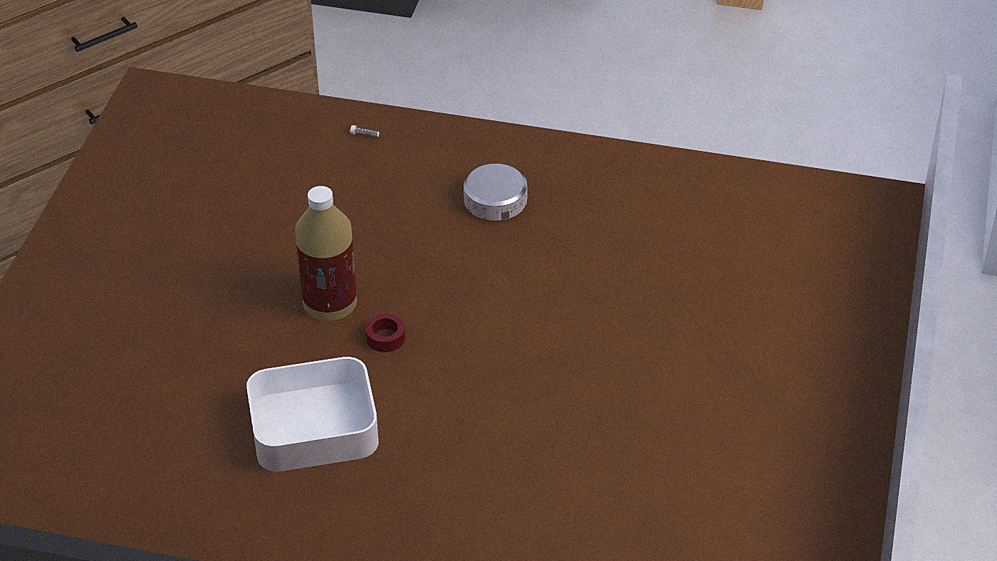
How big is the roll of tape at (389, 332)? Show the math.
Actual span: about 4.9 cm
Endpoints: (365, 332), (404, 332)
Span in the image = 404 - 365 = 39 px
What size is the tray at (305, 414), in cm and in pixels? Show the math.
Actual span: about 14.8 cm
Endpoints: (252, 423), (374, 404)
Span in the image = sqrt((374 - 252)^2 + (423 - 404)^2) = 123 px
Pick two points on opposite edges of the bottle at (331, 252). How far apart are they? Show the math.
Actual span: about 6.8 cm
Endpoints: (297, 256), (352, 250)
Span in the image = sqrt((352 - 297)^2 + (256 - 250)^2) = 55 px
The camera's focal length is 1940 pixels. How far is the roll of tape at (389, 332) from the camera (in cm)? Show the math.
Distance = focal length * actual span / span in the image = 1940 * 4.9 / 39 = 243.7 cm
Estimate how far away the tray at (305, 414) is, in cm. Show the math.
Distance = focal length * actual span / span in the image = 1940 * 14.8 / 123 = 233.4 cm
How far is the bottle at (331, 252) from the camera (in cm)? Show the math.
Distance = focal length * actual span / span in the image = 1940 * 6.8 / 55 = 239.9 cm
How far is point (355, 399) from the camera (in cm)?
235.5
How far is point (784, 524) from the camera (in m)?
2.218
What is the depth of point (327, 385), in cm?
237.1
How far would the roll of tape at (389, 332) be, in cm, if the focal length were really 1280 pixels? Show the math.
Distance = focal length * actual span / span in the image = 1280 * 4.9 / 39 = 160.8 cm
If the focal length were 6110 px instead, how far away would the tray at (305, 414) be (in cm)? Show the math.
Distance = focal length * actual span / span in the image = 6110 * 14.8 / 123 = 735.2 cm
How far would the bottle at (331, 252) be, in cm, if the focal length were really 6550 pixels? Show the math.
Distance = focal length * actual span / span in the image = 6550 * 6.8 / 55 = 809.8 cm
